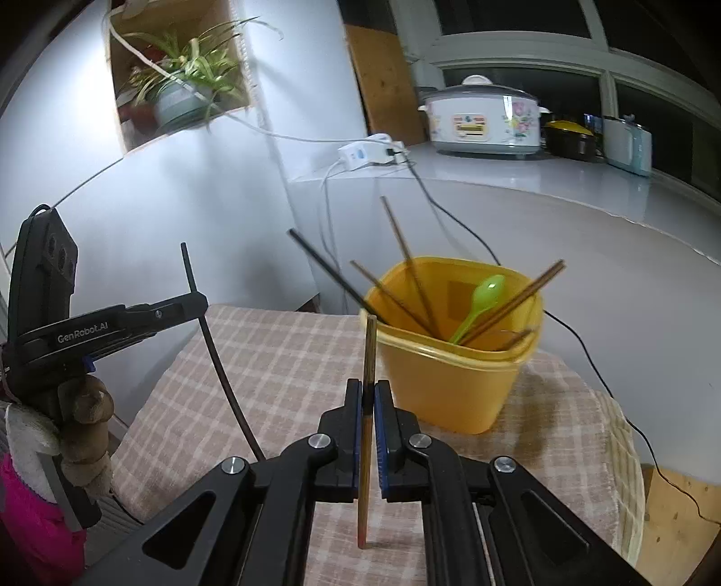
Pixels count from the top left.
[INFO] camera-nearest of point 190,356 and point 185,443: Point 185,443.
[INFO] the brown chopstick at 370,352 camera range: 12.7 centimetres.
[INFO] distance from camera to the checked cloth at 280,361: 39.1 centimetres.
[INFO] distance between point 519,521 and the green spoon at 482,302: 21.7 centimetres.
